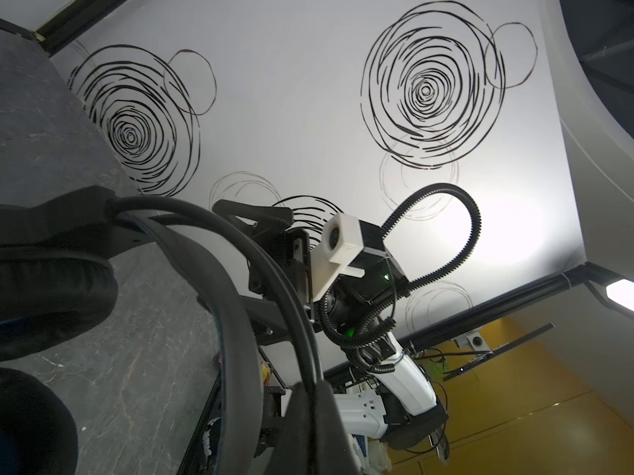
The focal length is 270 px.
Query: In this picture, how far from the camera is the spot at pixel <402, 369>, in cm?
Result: 42.3
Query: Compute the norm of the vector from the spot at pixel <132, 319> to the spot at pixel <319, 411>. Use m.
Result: 0.487
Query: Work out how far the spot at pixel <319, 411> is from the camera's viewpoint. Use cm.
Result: 7.6
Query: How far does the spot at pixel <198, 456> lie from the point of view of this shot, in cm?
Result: 43.4
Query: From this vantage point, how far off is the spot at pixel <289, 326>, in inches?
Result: 3.8
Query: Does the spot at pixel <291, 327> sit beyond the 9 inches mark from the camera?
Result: No.
